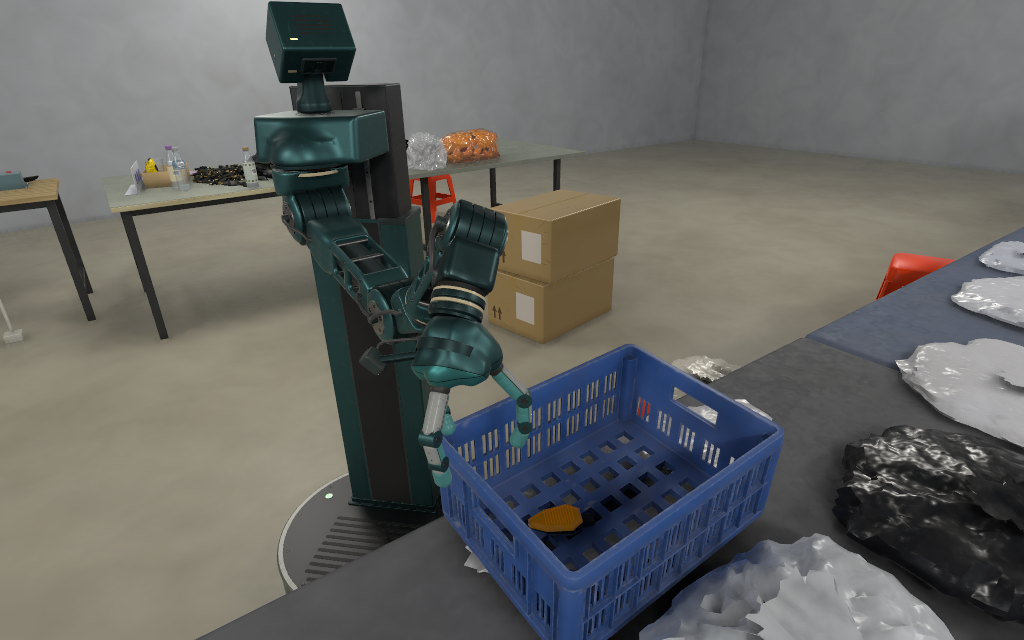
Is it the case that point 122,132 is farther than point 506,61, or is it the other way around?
point 506,61

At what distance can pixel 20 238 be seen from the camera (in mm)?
5068

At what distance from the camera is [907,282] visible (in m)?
2.61

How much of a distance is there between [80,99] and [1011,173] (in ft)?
33.75

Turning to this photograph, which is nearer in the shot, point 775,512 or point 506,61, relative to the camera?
point 775,512

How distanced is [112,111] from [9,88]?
2.430 feet

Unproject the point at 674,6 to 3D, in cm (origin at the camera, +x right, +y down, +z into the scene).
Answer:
(263.0, -507.3, 913.6)

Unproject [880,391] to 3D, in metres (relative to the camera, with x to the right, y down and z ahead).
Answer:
(0.794, 0.154, 1.216)

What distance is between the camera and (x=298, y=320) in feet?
10.86

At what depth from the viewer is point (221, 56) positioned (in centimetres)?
579.0

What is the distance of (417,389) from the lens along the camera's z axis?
1.37 m

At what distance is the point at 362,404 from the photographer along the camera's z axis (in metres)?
1.42

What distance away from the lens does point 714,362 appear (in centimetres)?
167.3

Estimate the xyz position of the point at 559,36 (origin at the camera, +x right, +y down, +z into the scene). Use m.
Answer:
(0.678, -4.048, 8.060)

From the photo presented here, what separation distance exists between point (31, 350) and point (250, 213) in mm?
3031

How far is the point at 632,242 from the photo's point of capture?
4.60 m

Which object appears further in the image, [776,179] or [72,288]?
[776,179]

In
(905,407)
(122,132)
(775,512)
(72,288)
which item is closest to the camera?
(775,512)

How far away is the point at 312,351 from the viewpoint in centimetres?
294.4

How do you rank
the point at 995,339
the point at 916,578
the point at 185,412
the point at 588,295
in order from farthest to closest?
the point at 588,295
the point at 185,412
the point at 995,339
the point at 916,578

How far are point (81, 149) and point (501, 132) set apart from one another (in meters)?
4.87

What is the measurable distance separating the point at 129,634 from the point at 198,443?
0.86m

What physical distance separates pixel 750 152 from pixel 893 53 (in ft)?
6.93
